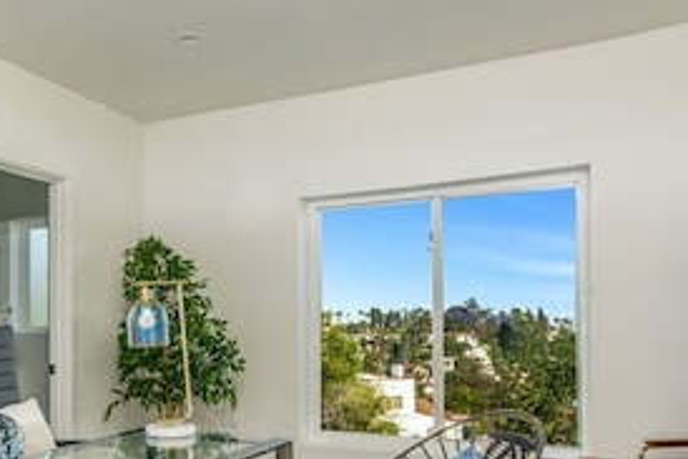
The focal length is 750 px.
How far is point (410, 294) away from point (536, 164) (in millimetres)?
939

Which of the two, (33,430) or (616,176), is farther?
(616,176)

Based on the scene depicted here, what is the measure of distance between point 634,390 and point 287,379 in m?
1.80

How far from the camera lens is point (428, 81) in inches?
177

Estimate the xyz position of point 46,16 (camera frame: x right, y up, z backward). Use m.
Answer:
(-1.34, 0.96, -3.32)

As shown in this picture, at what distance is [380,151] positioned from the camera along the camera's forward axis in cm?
454

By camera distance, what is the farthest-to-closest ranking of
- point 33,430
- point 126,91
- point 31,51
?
1. point 126,91
2. point 31,51
3. point 33,430

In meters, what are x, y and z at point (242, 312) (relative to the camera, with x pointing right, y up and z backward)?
(-0.65, -0.52, -4.70)

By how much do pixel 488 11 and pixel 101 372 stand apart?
284 centimetres

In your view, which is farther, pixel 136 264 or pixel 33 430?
pixel 136 264

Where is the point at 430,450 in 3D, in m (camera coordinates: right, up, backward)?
(0.47, -1.26, -4.34)

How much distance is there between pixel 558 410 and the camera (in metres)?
4.18

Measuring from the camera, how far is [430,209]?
4537mm

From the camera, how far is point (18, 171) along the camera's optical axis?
3928 mm

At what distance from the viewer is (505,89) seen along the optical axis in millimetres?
4351

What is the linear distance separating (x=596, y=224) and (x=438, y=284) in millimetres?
827

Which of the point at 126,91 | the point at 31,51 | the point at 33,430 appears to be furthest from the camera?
the point at 126,91

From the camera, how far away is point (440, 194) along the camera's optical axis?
451cm

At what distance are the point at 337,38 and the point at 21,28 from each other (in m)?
1.51

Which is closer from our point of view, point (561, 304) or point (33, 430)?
point (33, 430)

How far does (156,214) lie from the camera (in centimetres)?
497

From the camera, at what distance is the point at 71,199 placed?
4.24 meters

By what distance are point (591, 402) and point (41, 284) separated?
3045 mm
